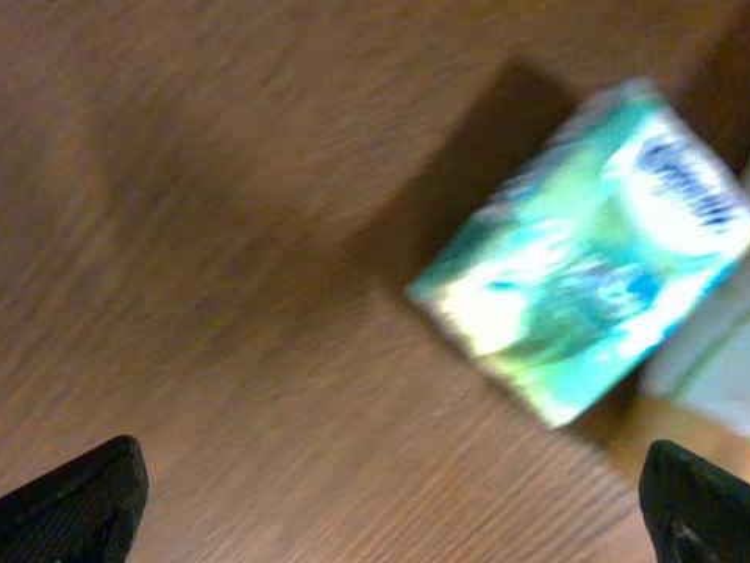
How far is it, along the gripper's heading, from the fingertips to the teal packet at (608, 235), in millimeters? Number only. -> 39
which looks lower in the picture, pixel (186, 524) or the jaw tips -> pixel (186, 524)
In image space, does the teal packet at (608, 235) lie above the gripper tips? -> yes
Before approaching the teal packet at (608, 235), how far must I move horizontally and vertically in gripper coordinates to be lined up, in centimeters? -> right by 5.0, up by 3.2
